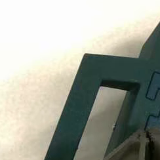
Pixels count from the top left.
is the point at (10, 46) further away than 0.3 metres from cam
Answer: No.
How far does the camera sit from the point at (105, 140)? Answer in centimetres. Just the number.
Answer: 24.5
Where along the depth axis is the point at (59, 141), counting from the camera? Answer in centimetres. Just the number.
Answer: 15.8
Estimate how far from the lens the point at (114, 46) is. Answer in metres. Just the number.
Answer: 0.255
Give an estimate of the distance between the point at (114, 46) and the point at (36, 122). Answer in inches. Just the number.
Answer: 3.7
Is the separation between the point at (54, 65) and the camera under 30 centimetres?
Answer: Yes.
